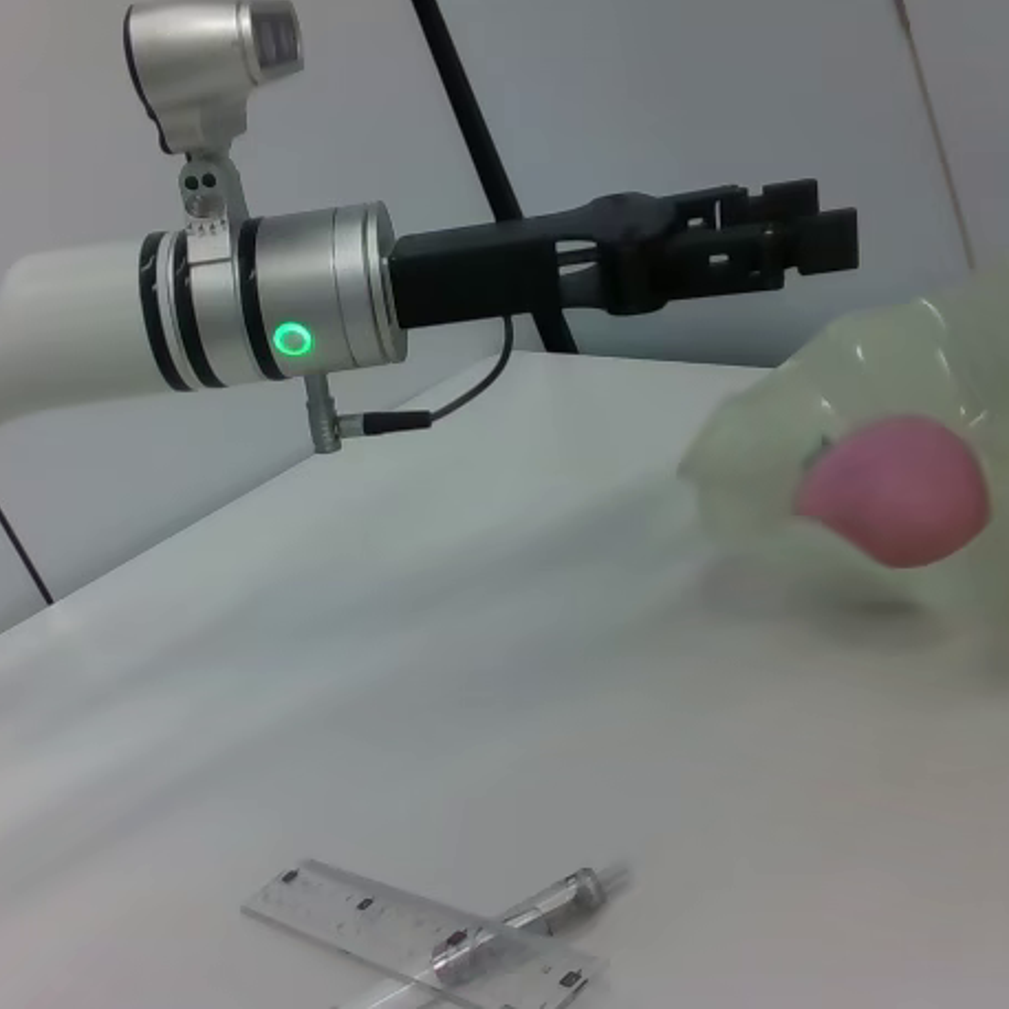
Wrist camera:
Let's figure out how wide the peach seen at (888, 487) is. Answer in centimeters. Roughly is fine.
Just about 6 centimeters.
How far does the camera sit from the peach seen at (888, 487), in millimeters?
That's 444 millimeters.
